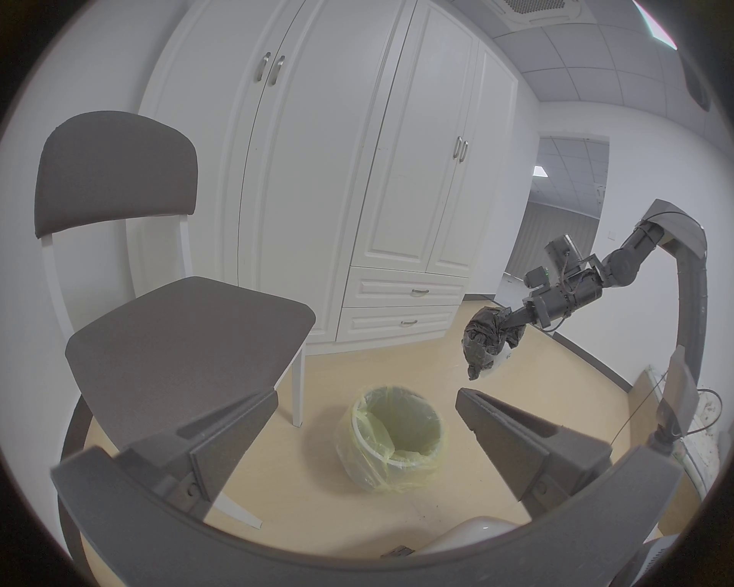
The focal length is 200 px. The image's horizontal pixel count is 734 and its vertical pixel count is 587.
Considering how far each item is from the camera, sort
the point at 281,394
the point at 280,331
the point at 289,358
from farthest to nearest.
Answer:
the point at 281,394, the point at 280,331, the point at 289,358

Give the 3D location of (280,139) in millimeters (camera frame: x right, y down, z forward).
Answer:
(-258, -459, 464)

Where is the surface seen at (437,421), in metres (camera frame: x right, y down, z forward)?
(0.177, 0.321, 0.435)

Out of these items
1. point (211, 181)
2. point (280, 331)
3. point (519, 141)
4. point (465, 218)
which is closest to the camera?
point (280, 331)

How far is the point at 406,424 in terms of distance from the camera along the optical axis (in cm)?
48.7

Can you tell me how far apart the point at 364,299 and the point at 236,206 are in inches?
23.61

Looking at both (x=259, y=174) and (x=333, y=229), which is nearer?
(x=259, y=174)

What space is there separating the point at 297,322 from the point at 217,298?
183 millimetres

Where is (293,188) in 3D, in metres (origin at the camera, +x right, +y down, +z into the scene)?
(-0.230, -0.331, 0.551)

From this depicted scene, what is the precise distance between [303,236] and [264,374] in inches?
20.15

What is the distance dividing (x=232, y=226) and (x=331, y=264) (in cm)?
36.1

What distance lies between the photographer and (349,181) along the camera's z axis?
61.4cm

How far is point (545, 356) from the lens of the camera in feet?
4.432

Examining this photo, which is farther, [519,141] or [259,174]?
[519,141]

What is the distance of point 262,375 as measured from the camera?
0.226 metres

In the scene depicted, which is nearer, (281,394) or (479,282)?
(281,394)

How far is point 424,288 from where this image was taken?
1001mm

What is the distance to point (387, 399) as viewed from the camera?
0.502 metres

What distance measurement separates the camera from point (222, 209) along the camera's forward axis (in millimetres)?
484

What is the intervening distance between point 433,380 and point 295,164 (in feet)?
3.449

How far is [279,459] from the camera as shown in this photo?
1.428 feet

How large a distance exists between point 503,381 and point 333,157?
138.2 centimetres

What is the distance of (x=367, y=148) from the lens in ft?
1.906
